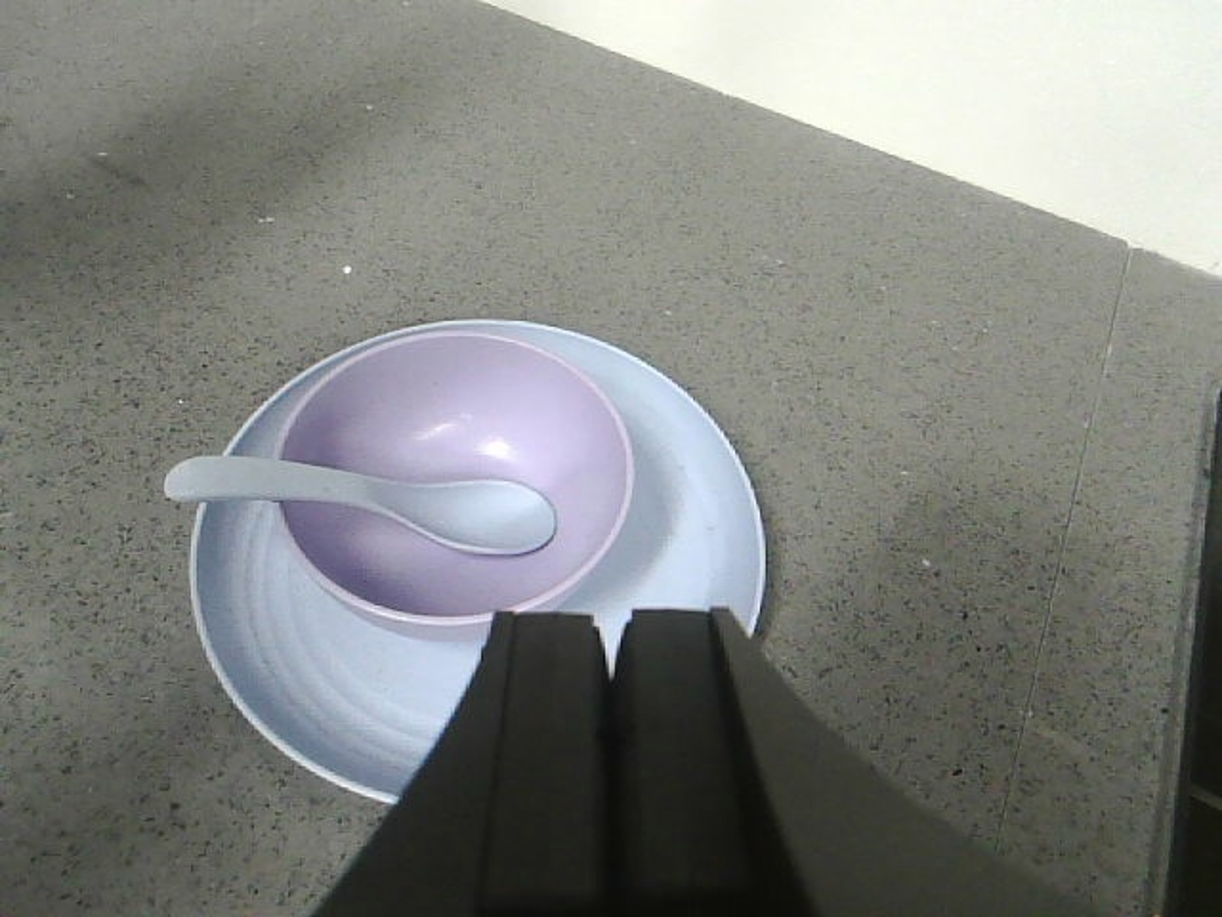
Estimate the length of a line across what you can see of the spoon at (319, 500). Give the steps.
Real span: about 15.1 cm
Edge pixels: (164, 486), (554, 522)
Apparent span = sqrt((554 - 164)^2 + (522 - 486)^2) = 392 px
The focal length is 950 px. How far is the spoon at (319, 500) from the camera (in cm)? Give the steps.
Depth = focal length * real span / apparent span = 950 * 15.1 / 392 = 36.6 cm
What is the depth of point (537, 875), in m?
0.071
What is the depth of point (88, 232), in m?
0.496
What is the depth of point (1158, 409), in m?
0.503
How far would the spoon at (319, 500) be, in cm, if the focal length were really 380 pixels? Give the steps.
Depth = focal length * real span / apparent span = 380 * 15.1 / 392 = 14.6 cm
